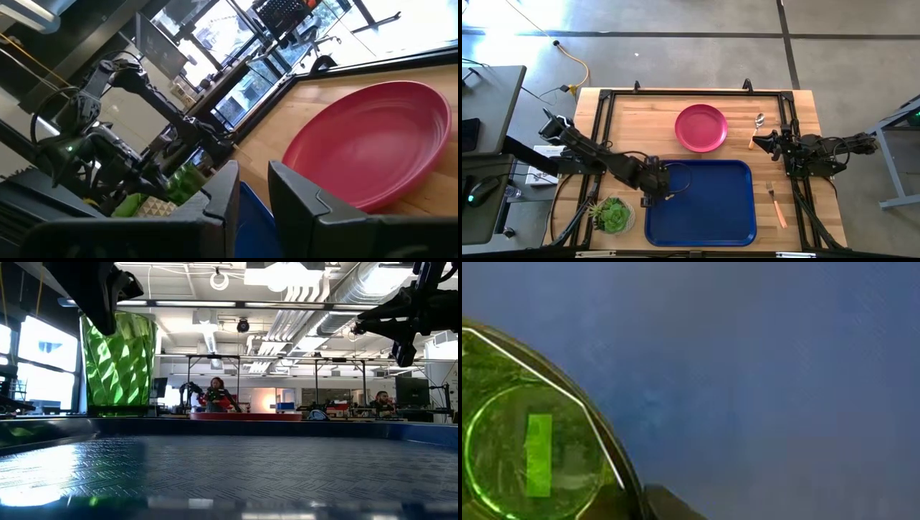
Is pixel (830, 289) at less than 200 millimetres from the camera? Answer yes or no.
no
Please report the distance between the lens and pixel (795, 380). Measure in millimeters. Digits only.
240
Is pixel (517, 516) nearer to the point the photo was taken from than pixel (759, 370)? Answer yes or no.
yes
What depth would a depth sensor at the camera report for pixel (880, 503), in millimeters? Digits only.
244
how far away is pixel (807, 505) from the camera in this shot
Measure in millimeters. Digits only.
240
